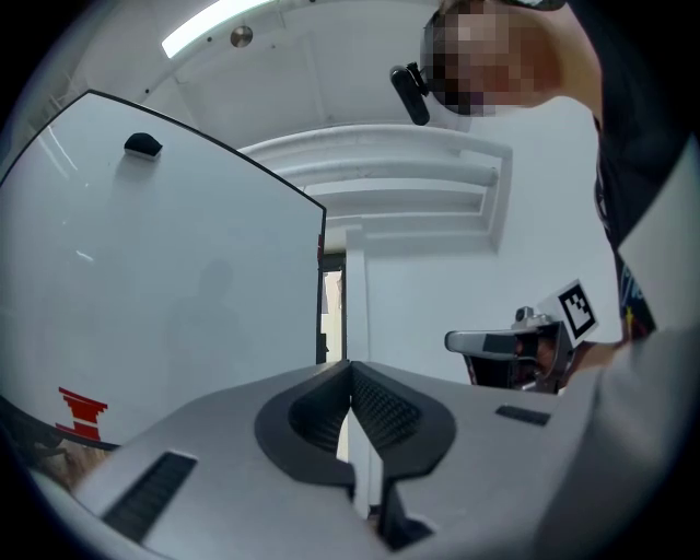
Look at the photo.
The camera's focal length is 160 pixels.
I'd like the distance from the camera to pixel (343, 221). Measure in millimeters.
1062 millimeters.

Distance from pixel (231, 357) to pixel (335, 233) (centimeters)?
92.9 centimeters

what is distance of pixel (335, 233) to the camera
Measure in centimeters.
The camera is 108.9 centimeters from pixel (335, 233).

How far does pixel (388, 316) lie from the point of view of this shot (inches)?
Depth: 34.6 inches.

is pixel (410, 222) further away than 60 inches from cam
No

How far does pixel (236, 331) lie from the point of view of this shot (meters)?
Roughly 0.361 meters from the viewpoint.

